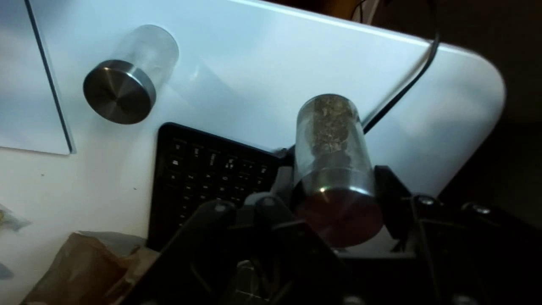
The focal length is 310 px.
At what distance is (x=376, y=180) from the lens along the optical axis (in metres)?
0.16

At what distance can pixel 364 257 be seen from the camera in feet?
0.32

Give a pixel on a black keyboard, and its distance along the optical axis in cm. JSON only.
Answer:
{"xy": [211, 169], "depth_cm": 35.5}

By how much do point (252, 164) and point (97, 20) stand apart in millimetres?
195

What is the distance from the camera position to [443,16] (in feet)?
1.73

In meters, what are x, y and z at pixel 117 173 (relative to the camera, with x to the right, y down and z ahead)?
(-0.192, 0.024, 0.384)

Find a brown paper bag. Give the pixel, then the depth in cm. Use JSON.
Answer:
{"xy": [89, 267], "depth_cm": 40.6}

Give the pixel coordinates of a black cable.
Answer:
(406, 89)

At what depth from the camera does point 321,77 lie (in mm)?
300

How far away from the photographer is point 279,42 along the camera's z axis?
0.28 m

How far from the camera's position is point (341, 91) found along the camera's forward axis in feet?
1.02

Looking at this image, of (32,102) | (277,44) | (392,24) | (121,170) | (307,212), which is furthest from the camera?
(392,24)

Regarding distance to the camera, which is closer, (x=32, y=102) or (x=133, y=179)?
(x=32, y=102)

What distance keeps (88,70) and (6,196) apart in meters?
0.25

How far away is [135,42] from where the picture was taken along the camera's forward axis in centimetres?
23.7

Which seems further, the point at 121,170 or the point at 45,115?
the point at 121,170

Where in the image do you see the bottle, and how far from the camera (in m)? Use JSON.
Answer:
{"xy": [334, 131], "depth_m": 0.171}

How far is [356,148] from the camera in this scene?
16.3 centimetres

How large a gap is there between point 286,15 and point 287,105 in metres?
0.09

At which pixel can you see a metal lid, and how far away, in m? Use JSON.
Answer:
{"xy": [123, 86], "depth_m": 0.208}

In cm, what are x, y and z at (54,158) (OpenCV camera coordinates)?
(-25.8, 0.5, 36.7)

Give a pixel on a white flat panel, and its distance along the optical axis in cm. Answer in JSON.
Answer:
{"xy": [29, 93], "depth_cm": 30.7}

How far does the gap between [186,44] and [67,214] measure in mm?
322
